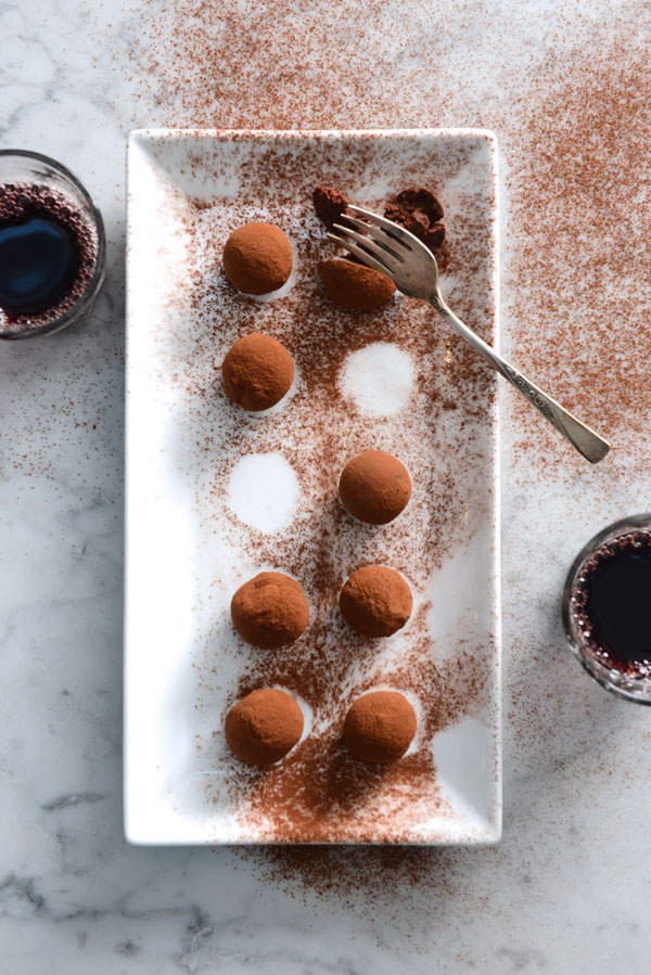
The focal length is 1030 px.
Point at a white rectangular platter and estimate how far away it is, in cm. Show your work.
Pixel: (293, 503)
Opposite edges: (298, 135), (315, 839)
Size in the image = √((315 - 298)² + (839 - 135)²) = 704 px
Physical size ≈ 29.8 cm
Distance = focal length · physical size / size in the image = 1030 · 29.8 / 704 = 43.6 cm
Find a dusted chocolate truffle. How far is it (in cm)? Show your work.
Pixel: (264, 727)
Opposite edges: (231, 749), (296, 704)
Size in the image = √((296 - 231)² + (749 - 704)²) = 79 px
Physical size ≈ 3.2 cm
Distance = focal length · physical size / size in the image = 1030 · 3.2 / 79 = 41.7 cm
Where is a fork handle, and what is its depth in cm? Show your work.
Pixel: (532, 393)
Opposite edges: (432, 299), (603, 456)
Size in the image = √((603 - 432)² + (456 - 299)²) = 232 px
Physical size ≈ 9.3 cm
Distance = focal length · physical size / size in the image = 1030 · 9.3 / 232 = 41.3 cm
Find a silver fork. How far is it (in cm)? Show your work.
Pixel: (425, 286)
Opposite edges: (343, 215), (601, 458)
Size in the image = √((601 - 343)² + (458 - 215)²) = 354 px
Physical size ≈ 14.6 cm
Distance = focal length · physical size / size in the image = 1030 · 14.6 / 354 = 42.5 cm
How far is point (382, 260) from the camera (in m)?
0.425
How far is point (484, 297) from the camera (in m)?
0.429
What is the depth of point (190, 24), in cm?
45.5
